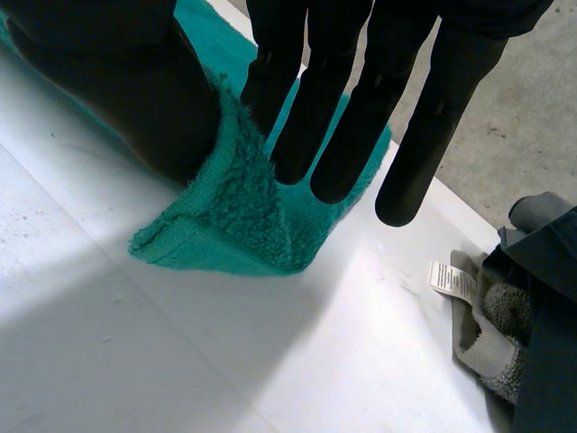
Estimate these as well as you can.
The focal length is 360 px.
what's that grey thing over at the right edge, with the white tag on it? It looks like a bunched-up grey cloth.
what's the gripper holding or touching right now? It's holding a teal cloth.
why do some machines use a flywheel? A flywheel stores rotational energy and helps keep the machine's speed steady.
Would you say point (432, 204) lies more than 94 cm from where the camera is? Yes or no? no
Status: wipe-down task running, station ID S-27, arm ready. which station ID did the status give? The station ID is S-27.
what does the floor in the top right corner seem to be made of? It looks like concrete.
